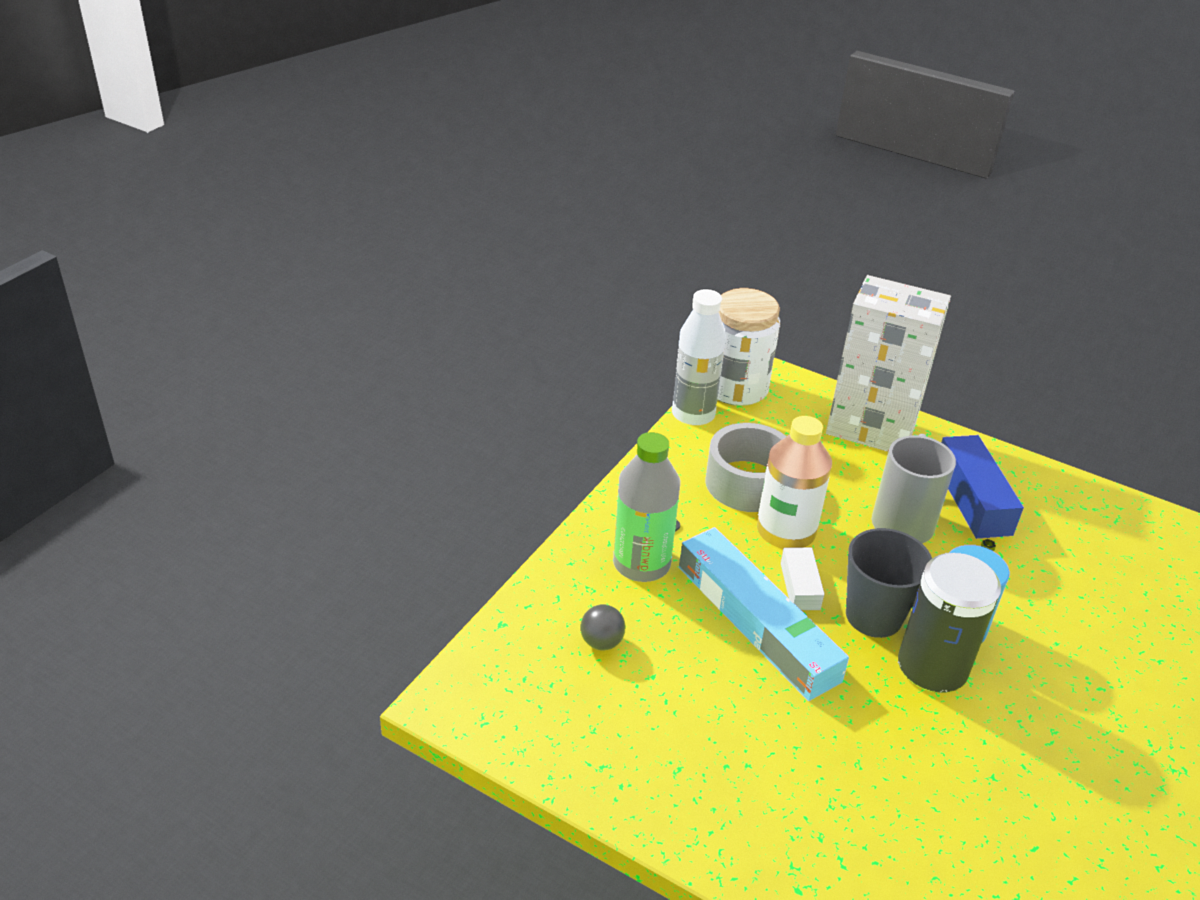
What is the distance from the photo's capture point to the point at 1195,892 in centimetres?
95.2

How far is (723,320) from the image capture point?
4.444 feet

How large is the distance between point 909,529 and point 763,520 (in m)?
0.151

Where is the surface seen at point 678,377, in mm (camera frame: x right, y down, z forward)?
(89, -83, 1360)

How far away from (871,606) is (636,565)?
0.228 m

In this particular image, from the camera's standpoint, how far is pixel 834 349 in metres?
2.682

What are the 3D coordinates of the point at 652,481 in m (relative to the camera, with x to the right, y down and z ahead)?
(0.049, 0.029, 1.114)

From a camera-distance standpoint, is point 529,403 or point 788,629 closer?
point 788,629

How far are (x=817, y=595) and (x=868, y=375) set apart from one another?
0.937ft

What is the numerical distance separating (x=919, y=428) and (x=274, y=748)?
106.4 cm

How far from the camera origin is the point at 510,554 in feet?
7.011

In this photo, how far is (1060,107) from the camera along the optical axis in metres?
3.778

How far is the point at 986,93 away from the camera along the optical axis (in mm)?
3238

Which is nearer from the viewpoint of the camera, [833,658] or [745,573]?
[833,658]

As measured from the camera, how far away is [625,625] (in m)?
1.108

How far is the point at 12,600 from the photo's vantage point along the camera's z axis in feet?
6.562

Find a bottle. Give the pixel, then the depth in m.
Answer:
(699, 361), 1.327 m

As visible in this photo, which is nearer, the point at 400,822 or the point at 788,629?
the point at 788,629
